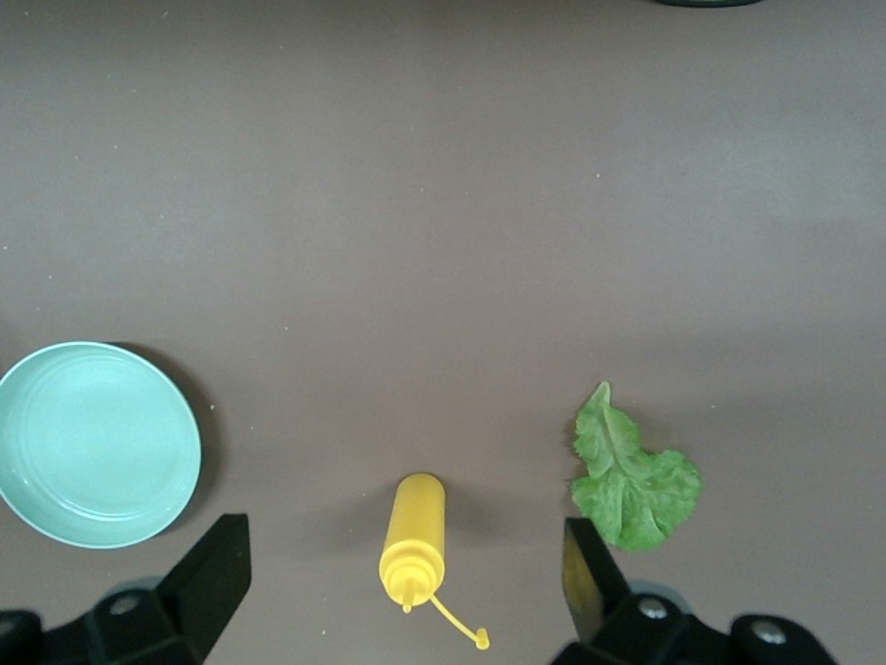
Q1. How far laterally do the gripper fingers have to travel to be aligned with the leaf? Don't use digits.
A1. Right nineteen centimetres.

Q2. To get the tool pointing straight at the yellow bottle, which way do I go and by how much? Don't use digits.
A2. Left one centimetre, then down thirteen centimetres.

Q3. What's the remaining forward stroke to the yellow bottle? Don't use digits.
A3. Twenty centimetres.

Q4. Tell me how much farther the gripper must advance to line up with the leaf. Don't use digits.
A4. Thirty-three centimetres.

